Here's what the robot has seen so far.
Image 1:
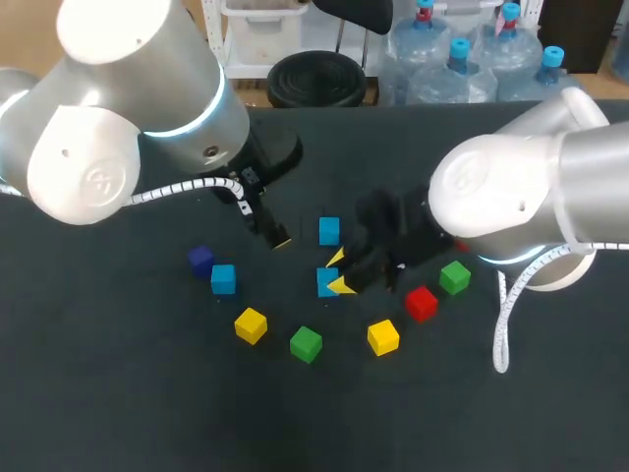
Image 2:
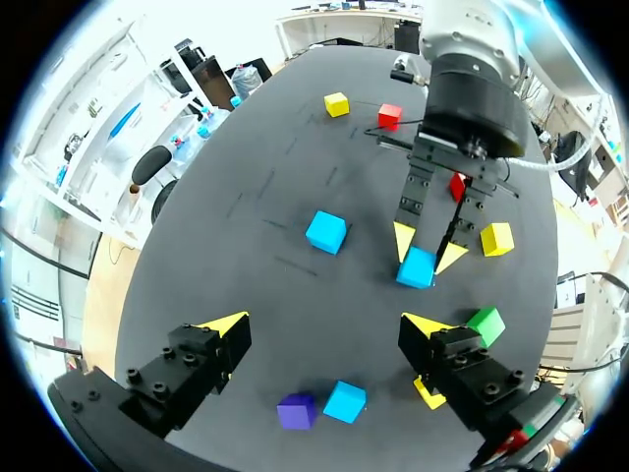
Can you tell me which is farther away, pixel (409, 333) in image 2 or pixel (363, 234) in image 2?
Pixel (363, 234) in image 2
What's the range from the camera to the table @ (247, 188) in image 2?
280 millimetres
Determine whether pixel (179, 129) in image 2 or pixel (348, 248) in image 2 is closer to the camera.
Pixel (348, 248) in image 2
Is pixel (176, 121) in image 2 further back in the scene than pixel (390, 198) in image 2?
Yes
